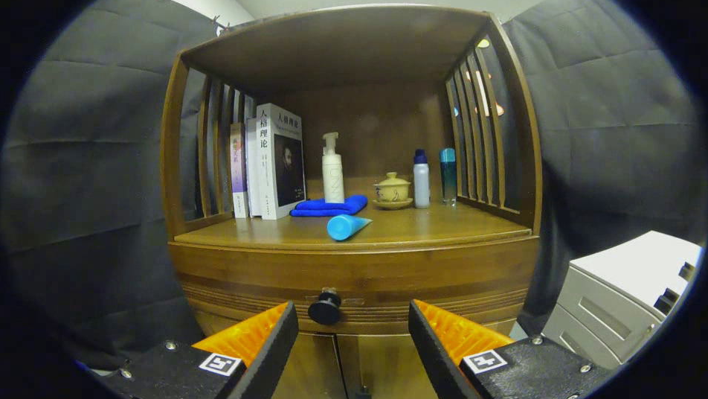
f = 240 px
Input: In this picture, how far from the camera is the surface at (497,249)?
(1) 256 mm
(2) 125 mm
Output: 1
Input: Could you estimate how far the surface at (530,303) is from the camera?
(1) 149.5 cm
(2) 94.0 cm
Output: 2
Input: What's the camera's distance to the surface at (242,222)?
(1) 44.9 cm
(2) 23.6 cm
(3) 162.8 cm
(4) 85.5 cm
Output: 1
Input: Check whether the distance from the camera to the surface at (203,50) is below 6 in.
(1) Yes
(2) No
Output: 2
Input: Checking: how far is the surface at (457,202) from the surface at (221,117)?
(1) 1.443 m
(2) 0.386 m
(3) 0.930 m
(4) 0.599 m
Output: 4
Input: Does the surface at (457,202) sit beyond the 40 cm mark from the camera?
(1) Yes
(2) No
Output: 1
